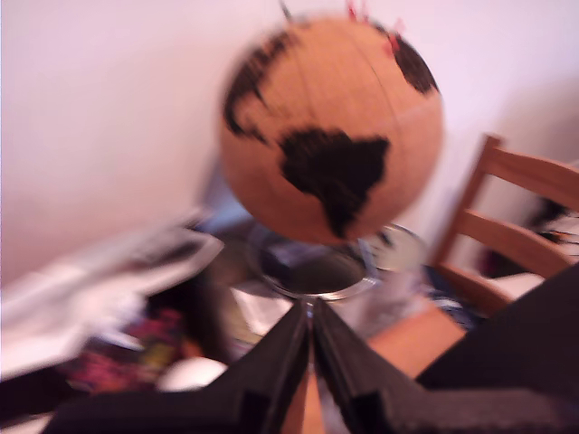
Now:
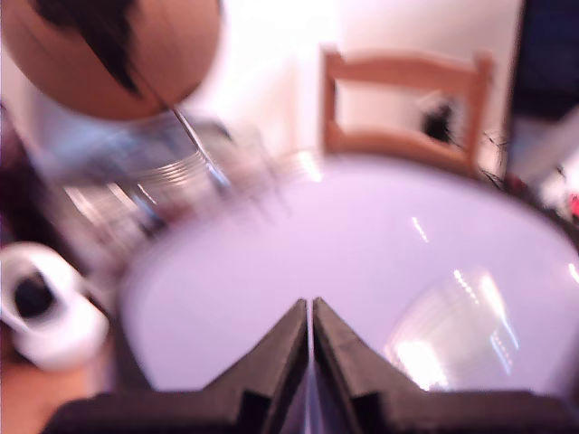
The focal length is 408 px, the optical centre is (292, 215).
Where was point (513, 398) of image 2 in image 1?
on the gripper
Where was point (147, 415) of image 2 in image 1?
on the gripper
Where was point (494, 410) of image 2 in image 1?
on the gripper
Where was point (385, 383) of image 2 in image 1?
on the gripper
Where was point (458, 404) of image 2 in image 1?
on the gripper
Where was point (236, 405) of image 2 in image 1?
on the gripper
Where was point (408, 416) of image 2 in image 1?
on the gripper
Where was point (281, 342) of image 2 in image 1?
on the gripper
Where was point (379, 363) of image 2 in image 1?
on the gripper
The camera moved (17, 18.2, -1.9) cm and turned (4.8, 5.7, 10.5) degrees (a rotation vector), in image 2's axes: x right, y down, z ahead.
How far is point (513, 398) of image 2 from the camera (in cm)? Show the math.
Match in image 1: it moves with the camera, so can't triangulate
Depth by eye ~ 5.5 cm
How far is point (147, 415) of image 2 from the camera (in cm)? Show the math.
Match in image 1: it moves with the camera, so can't triangulate
Depth by eye ~ 5.5 cm
